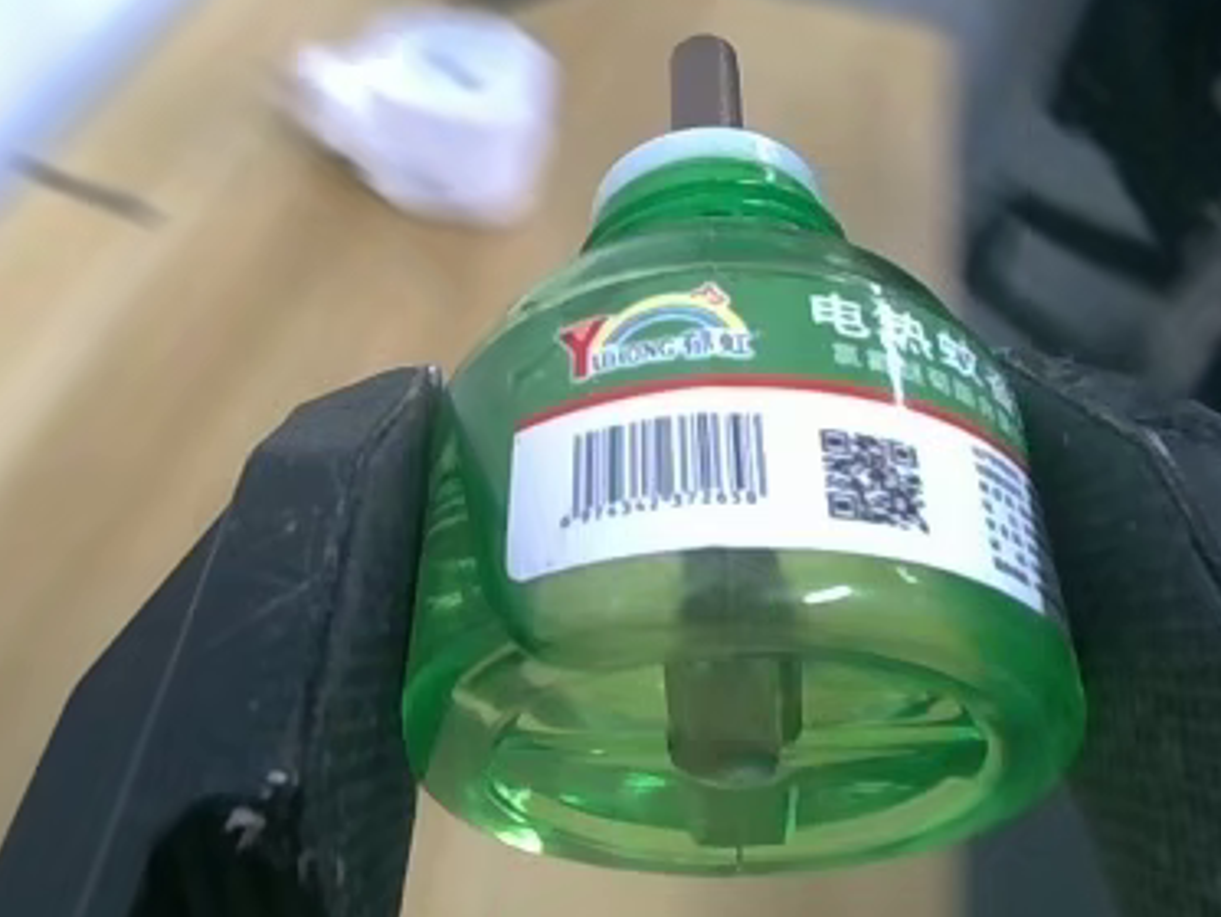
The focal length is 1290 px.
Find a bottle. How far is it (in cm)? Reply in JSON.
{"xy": [738, 623], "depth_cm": 6.6}
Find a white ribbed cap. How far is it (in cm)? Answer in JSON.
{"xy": [738, 145], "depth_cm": 10.6}
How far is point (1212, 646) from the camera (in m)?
0.064
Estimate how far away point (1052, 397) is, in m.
0.081
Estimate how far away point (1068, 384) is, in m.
0.081
